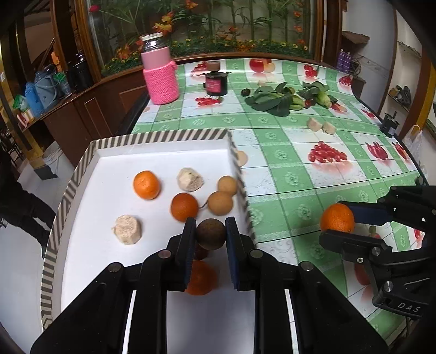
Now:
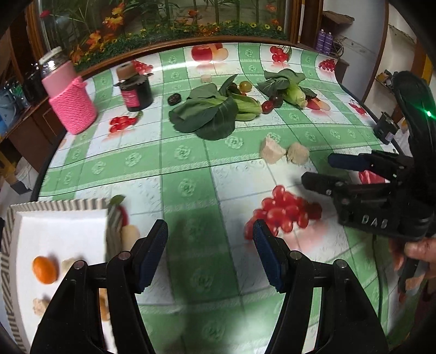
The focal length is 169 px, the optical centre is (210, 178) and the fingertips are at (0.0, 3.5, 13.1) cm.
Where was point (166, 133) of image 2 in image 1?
[247, 109]
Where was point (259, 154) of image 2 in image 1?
[307, 126]
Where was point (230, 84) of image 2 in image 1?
[284, 87]
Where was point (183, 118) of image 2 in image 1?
[257, 102]
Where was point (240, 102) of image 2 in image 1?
[293, 97]
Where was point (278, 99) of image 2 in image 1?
[313, 100]
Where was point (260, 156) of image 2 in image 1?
[308, 127]
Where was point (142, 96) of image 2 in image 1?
[222, 86]
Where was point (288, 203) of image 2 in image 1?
[328, 149]
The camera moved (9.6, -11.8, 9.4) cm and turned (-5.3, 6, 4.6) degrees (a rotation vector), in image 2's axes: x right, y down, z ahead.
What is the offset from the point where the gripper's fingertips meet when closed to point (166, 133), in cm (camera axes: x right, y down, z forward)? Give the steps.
Match in image 1: (247, 109)
Lens distortion: too large to triangulate
Depth ~ 23.3 cm
Right of the camera ~ -6.4 cm
Down from the camera ~ -6.6 cm
Offset = (right, down, depth) - fingertips = (-6.4, -6.6, 23.3) - (0.0, 3.5, 13.1) = (-6.4, -10.1, 10.2) cm
Between the fingers? no
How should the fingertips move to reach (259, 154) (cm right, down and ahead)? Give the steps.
Match in image 1: (307, 126)
Lens distortion: too large to triangulate
Depth ~ 20.5 cm
Right of the camera ~ 6.2 cm
Down from the camera ~ -3.1 cm
Offset = (right, down, depth) - fingertips = (6.2, -3.1, 20.5) - (0.0, 3.5, 13.1) = (6.2, -6.6, 7.4) cm
Between the fingers? no
